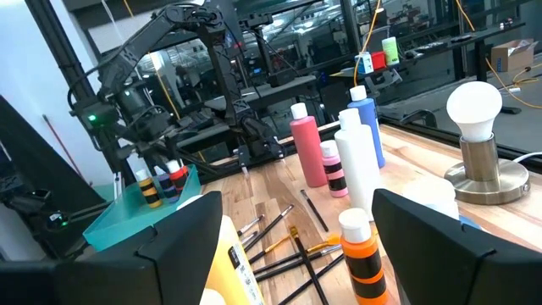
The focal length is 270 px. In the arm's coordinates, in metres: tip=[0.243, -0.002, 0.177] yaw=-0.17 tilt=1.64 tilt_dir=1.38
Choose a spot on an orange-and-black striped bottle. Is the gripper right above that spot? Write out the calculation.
Orange-and-black striped bottle: pixel (358, 240)
Where the gripper would land: below the picture
Offset right in the picture ≈ 0.030 m
Offset up in the picture ≈ 0.116 m
Picture right, in the arm's axes = (cos(yaw), sin(yaw)) = (cos(-0.17), sin(-0.17)) = (0.986, -0.169)
Picture up, in the arm's axes = (-sin(yaw), cos(yaw)) = (0.169, 0.986)
Move = offset right · picture right + offset up · picture up = 0.030 · (0.986, -0.169) + 0.116 · (0.169, 0.986) = (0.049, 0.109) m
Target = tip + move = (0.243, -0.002) + (0.049, 0.109) = (0.292, 0.107) m
Distance to move = √(0.049² + 0.109²) = 0.120 m
Lined up (within 0.02 m)? 0.120 ≥ 0.02, so no
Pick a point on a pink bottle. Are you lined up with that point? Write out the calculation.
Pink bottle: pixel (306, 135)
Where the gripper would land: below the picture
Offset right in the picture ≈ 0.019 m
Offset up in the picture ≈ 0.406 m
Picture right, in the arm's axes = (cos(yaw), sin(yaw)) = (cos(-0.17), sin(-0.17)) = (0.986, -0.169)
Picture up, in the arm's axes = (-sin(yaw), cos(yaw)) = (0.169, 0.986)
Move = offset right · picture right + offset up · picture up = 0.019 · (0.986, -0.169) + 0.406 · (0.169, 0.986) = (0.087, 0.397) m
Target = tip + move = (0.243, -0.002) + (0.087, 0.397) = (0.330, 0.395) m
Distance to move = √(0.087² + 0.397²) = 0.406 m
Lined up (within 0.02 m)? 0.406 ≥ 0.02, so no
